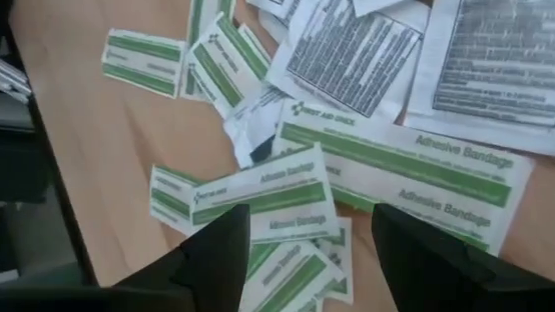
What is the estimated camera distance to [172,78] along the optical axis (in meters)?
0.195

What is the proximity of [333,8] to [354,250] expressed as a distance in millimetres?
96

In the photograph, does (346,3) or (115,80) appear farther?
(115,80)

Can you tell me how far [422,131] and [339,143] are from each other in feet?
0.101

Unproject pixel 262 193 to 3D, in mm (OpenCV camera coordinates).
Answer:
(-7, 17, 149)

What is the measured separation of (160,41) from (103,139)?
9.5 cm

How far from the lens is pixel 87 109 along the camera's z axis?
10.34 inches

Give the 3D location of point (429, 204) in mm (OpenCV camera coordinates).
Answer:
(53, 17, 111)

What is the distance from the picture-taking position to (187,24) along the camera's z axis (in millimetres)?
186

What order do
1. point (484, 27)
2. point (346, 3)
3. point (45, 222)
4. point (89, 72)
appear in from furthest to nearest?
1. point (45, 222)
2. point (89, 72)
3. point (346, 3)
4. point (484, 27)

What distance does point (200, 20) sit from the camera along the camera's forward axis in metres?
0.179

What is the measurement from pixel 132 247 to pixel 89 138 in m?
0.099

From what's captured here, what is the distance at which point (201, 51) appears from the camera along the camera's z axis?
0.177 m

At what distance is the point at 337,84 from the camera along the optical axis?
0.127 m

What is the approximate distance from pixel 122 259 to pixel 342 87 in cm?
20.3

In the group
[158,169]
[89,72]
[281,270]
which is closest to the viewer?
[281,270]

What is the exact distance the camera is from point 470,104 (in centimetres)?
10.2

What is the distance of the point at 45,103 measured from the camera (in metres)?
0.314

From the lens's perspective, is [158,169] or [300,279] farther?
[158,169]

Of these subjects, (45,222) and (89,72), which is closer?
(89,72)

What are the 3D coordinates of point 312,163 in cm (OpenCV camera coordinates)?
(1.5, 0.3, 13.5)

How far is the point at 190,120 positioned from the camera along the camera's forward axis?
0.186 meters

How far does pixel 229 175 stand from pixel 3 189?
8.626 ft
